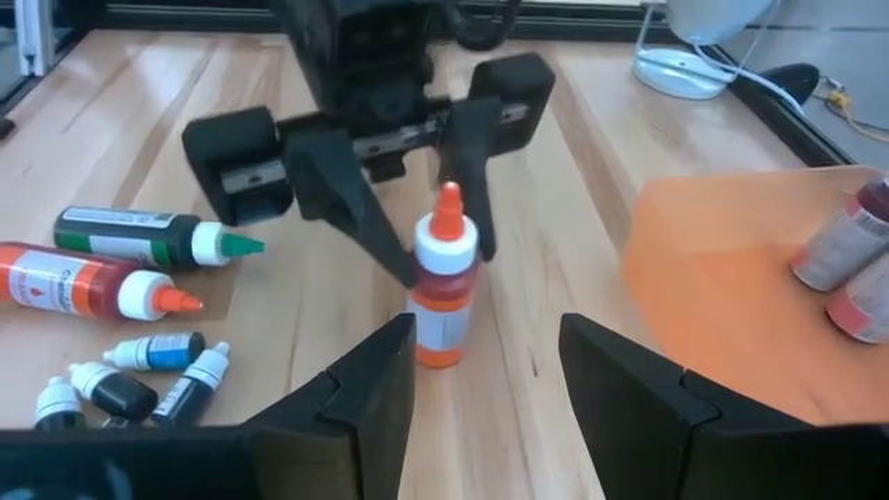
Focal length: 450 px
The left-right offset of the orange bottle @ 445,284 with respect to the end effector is 0.011 metres left.
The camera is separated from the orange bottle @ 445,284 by 0.199 metres.
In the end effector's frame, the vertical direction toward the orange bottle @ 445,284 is down.
